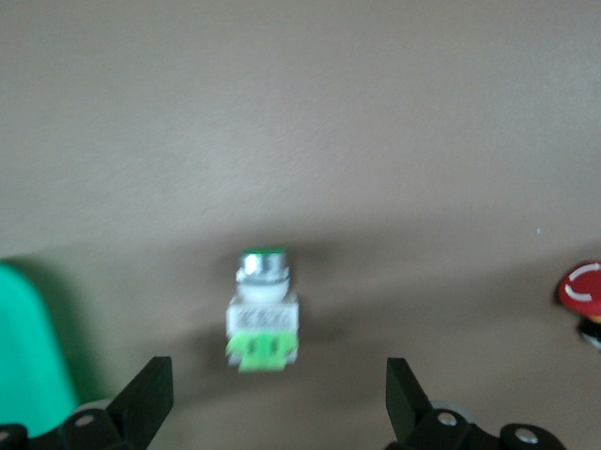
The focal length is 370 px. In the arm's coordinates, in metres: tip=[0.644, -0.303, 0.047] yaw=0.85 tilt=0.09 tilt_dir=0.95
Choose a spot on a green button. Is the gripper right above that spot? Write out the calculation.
Green button: at (263, 321)
Where the gripper would land: (279, 348)
Error right in the image ≈ -0.008 m
Error up in the image ≈ 0.015 m
Image right, in the arm's axes = (cos(yaw), sin(yaw)) = (cos(0.85), sin(0.85)) = (0.660, 0.751)
Image up, in the arm's axes = (-sin(yaw), cos(yaw)) = (-0.751, 0.660)
Move = error right × image right + error up × image up = -0.008 × (0.660, 0.751) + 0.015 × (-0.751, 0.660) = (-0.017, 0.004) m
New position = tip + move = (0.644, -0.303) + (-0.017, 0.004) = (0.627, -0.299) m
Length of the move = √((-0.017)² + 0.004²) = 0.017 m
Lined up (within 0.02 m)? 0.017 < 0.02, so yes
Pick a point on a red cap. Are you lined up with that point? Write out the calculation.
Red cap: at (582, 289)
Where the gripper would land: (279, 348)
Error right in the image ≈ 0.178 m
Error up in the image ≈ 0.020 m
Image right, in the arm's axes = (cos(yaw), sin(yaw)) = (cos(0.85), sin(0.85)) = (0.660, 0.751)
Image up, in the arm's axes = (-sin(yaw), cos(yaw)) = (-0.751, 0.660)
Move = error right × image right + error up × image up = 0.178 × (0.660, 0.751) + 0.020 × (-0.751, 0.660) = (0.102, 0.147) m
New position = tip + move = (0.644, -0.303) + (0.102, 0.147) = (0.746, -0.156) m
Length of the move = √(0.102² + 0.147²) = 0.179 m
Lined up (within 0.02 m)? 0.179 ≥ 0.02, so no
